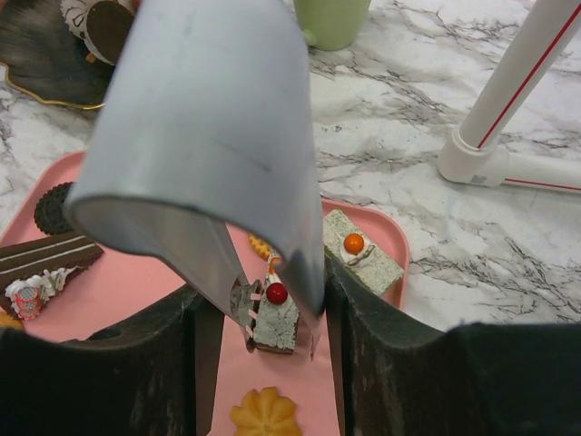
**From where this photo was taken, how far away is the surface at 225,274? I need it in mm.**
113 millimetres

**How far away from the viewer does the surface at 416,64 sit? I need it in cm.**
36.5 centimetres

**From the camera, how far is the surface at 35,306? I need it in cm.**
24.4 centimetres

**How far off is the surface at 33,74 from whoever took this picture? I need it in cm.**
33.1 centimetres

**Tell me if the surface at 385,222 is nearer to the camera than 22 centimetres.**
No

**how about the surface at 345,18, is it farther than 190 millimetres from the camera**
Yes

